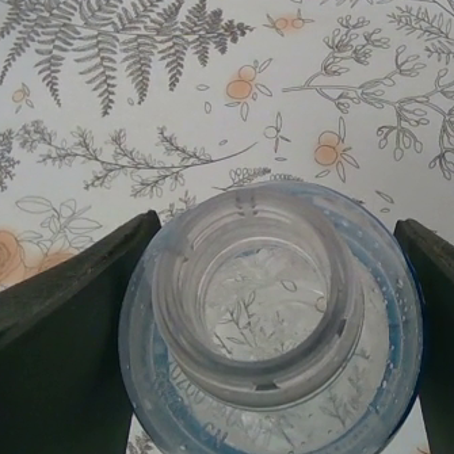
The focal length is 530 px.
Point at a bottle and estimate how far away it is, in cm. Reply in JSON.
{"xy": [273, 332], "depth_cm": 10.4}
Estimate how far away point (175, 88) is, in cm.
27.6
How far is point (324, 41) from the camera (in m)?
0.27
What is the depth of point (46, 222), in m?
0.26
